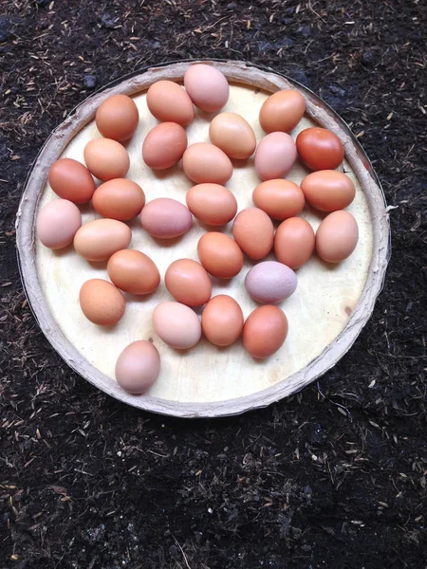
deeper of pixel 306,74 and the lavender egg @ 270,282 = Pixel 306,74.
depth at the round wooden tray = 30.5 in.
pixel 278,321 → the egg @ 102,239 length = 7.8 in.
measured depth of the wooden tray rim = 32.4 in.
